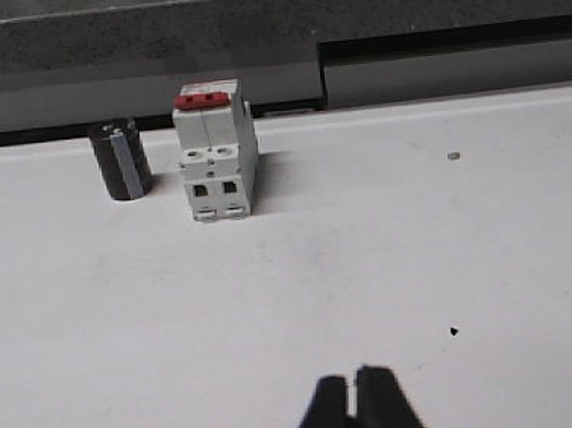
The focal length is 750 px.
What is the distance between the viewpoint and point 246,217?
45.9 centimetres

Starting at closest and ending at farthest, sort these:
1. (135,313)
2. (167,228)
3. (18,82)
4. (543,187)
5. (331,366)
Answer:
(331,366) < (135,313) < (543,187) < (167,228) < (18,82)

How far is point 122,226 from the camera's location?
1.548 feet

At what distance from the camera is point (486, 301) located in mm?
361

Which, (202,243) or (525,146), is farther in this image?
(525,146)

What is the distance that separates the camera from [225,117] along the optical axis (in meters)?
0.44

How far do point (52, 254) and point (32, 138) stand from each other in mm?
173

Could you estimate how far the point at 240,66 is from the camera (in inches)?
22.12

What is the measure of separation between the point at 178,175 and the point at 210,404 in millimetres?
216

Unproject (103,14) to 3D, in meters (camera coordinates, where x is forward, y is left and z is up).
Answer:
(0.522, 0.122, 0.135)

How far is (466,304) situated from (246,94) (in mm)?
281

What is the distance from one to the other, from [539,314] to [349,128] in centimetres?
23.1

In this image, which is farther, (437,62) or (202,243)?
(437,62)

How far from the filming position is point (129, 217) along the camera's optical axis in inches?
18.92

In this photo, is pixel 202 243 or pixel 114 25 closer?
pixel 202 243

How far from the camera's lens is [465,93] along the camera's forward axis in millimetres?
558

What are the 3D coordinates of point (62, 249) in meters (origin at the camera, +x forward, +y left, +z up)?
(0.461, 0.132, -0.021)

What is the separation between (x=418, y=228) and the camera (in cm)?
42.2

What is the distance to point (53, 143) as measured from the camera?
584 mm

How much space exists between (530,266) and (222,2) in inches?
10.76

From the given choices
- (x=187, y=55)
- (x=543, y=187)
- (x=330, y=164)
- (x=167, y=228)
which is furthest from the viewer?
(x=187, y=55)

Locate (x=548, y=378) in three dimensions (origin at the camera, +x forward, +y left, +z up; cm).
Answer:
(31.3, -11.3, -7.1)

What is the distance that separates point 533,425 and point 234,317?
0.515 feet
